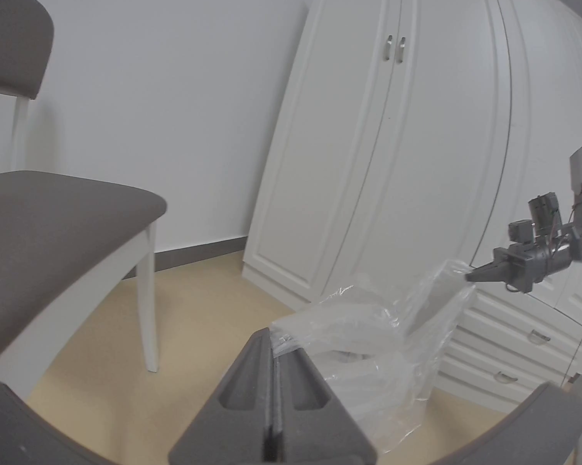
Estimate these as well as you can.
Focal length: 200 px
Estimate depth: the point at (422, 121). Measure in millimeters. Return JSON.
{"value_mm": 505}
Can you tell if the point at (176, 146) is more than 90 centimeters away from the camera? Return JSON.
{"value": false}
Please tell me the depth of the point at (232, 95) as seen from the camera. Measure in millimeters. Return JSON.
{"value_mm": 728}
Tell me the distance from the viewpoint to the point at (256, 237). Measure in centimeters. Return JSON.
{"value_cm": 86.2}
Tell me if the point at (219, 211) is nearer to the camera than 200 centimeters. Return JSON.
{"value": true}
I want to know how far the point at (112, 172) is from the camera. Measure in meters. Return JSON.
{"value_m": 0.465}
